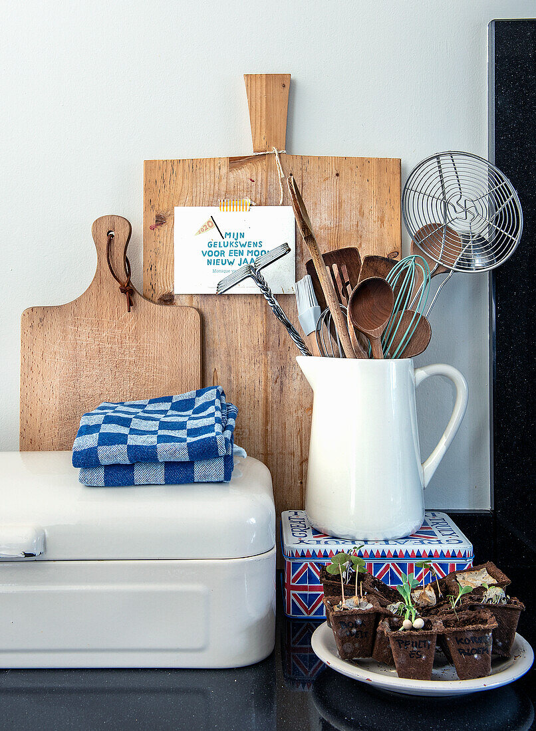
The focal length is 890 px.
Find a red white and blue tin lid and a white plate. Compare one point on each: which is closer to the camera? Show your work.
Red white and blue tin lid: pixel (401, 548), depth ≈ 104.9 cm
White plate: pixel (440, 670), depth ≈ 92.7 cm
Depths: 92.7 < 104.9
Answer: white plate
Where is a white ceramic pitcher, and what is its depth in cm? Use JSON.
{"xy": [371, 445], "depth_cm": 106.5}
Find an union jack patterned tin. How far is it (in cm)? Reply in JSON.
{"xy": [374, 554], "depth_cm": 104.5}
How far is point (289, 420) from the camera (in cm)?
125.2
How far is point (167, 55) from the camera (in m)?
1.259
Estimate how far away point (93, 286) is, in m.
1.243
